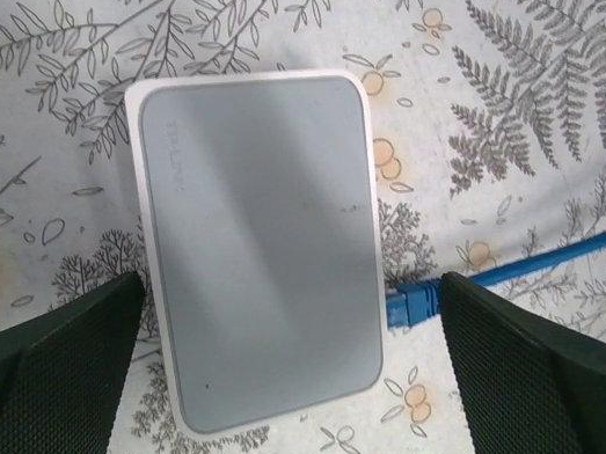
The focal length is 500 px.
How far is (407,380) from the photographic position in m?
0.194

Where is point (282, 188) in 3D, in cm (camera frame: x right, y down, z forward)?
(-0.6, -1.1, 14.3)

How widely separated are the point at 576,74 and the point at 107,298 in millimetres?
197

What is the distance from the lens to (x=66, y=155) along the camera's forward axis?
0.468ft

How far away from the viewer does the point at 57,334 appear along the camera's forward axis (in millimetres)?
96

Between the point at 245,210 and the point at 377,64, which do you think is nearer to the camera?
the point at 245,210

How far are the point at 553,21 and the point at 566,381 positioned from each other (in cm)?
16.6

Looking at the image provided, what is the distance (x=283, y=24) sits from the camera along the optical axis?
6.26 inches

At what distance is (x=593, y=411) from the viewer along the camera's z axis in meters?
0.074

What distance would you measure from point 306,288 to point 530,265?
9.4 centimetres

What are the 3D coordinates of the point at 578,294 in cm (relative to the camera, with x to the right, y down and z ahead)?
(12.1, 3.0, 21.9)

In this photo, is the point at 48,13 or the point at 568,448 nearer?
the point at 568,448

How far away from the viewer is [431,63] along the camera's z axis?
179 mm

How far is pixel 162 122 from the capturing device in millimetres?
129

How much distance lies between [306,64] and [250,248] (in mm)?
65

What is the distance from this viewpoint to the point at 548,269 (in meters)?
0.211

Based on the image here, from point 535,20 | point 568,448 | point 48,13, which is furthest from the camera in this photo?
point 535,20

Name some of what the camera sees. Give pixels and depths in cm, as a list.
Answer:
- blue plug [408, 306]: 17.1 cm
- switch [260, 244]: 14.3 cm
